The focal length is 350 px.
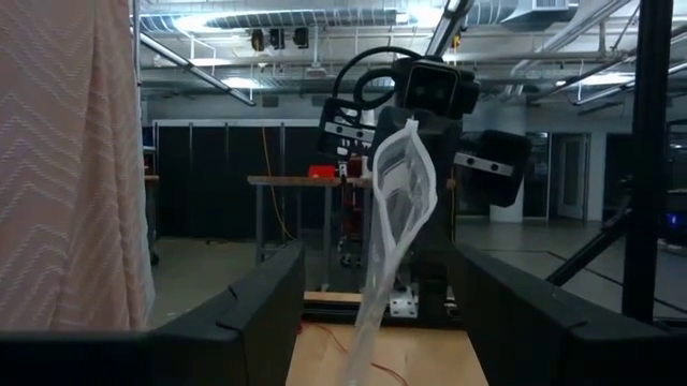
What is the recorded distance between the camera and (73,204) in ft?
3.190

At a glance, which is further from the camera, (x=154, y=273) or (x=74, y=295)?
(x=154, y=273)

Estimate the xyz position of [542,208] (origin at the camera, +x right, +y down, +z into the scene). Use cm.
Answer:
(314.1, 20.1, 550.2)

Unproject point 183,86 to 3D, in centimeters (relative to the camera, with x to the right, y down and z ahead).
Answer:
(-239.0, -161.3, 507.2)

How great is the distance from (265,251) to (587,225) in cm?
493.5

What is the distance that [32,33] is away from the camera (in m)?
0.880

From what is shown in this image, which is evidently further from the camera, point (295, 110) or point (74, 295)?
point (295, 110)

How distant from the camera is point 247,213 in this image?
4595 mm

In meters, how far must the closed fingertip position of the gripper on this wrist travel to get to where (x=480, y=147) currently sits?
0.229

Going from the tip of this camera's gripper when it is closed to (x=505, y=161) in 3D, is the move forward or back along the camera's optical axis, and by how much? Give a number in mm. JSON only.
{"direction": "forward", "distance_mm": 187}

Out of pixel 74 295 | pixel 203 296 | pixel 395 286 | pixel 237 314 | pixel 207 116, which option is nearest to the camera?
pixel 237 314

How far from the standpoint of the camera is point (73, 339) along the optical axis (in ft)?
0.113

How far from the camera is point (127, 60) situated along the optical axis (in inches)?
47.84

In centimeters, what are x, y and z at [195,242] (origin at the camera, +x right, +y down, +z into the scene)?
(-201.4, 63.2, 465.5)

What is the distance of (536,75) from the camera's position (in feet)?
15.323

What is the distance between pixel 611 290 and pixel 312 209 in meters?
2.933

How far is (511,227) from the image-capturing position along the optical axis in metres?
5.356

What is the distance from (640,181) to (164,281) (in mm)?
3392

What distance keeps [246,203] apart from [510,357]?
15.527 ft

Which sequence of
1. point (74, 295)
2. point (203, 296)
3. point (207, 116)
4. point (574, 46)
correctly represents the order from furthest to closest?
point (207, 116) > point (574, 46) > point (203, 296) > point (74, 295)

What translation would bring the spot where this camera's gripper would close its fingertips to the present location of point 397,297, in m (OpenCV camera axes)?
(0.102, 0.200, 0.637)

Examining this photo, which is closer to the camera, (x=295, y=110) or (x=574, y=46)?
(x=574, y=46)

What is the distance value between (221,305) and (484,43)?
4.954 meters

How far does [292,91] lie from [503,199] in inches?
202.88

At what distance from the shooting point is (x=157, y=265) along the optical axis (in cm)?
358.2

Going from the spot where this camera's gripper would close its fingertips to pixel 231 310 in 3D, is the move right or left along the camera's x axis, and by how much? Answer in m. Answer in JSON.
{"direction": "left", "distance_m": 0.031}

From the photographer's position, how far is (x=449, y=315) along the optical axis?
65.7cm
